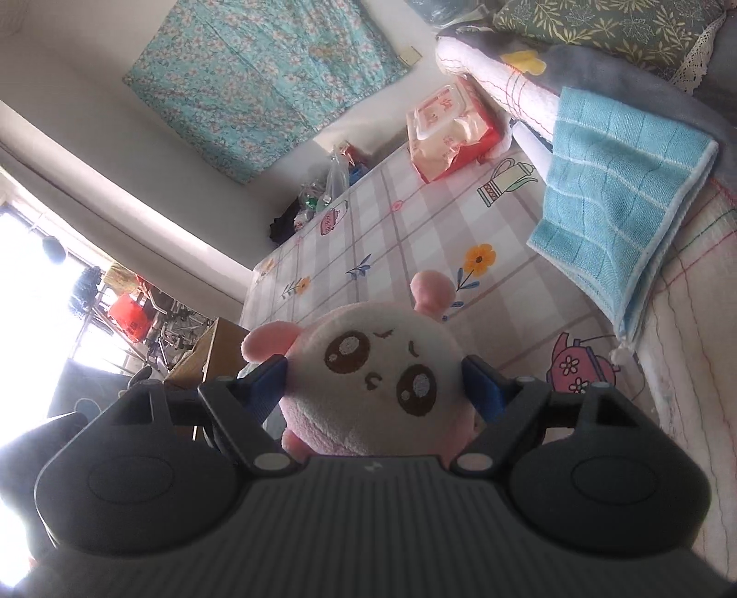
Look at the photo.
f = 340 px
When you look at this picture and think about how far things are from the camera, which would you say is nearer, point x=258, y=156 or point x=326, y=35?
[1] point x=326, y=35
[2] point x=258, y=156
1

Which is farther out, point x=330, y=243 or point x=328, y=110?
[1] point x=328, y=110
[2] point x=330, y=243
1

How far back from the lens is point x=616, y=516?
[1] 0.03 metres
[2] 0.07 metres
[3] 0.11 metres
[4] 0.05 metres
1

Compute the depth of point x=150, y=28 in camera coordinates.
[1] 1.28 metres
[2] 2.70 metres
1

Based on this photo, what's the distance between point x=258, y=156 and point x=326, y=35?
[1] 1.89 metres
[2] 0.86 metres
2

Can you measure point x=330, y=243 to point x=149, y=216?
[1] 0.76 metres
[2] 1.53 metres
[3] 0.38 metres
[4] 0.19 metres
2

